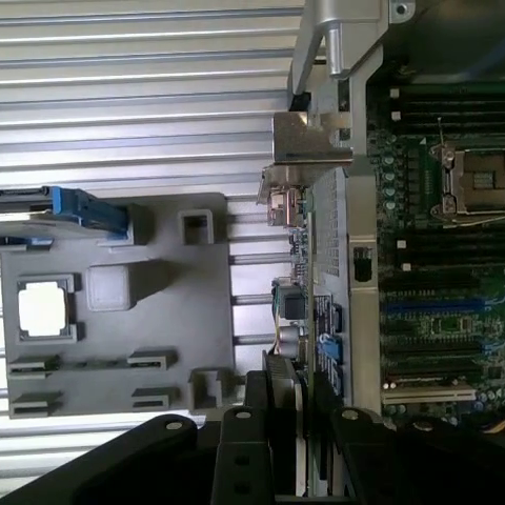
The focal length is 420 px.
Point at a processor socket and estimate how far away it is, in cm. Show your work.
Position in the image: (485, 178)
Opposite edges: (481, 145), (483, 222)
Span in pixels = √((483 - 481)² + (222 - 145)²) = 77 px
Actual span ≈ 7.1 cm
Depth = focal length · actual span / span in pixels = 420 · 7.1 / 77 = 38.7 cm
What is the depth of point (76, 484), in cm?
8.1
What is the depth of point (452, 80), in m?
0.380
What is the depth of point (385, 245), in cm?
38.3
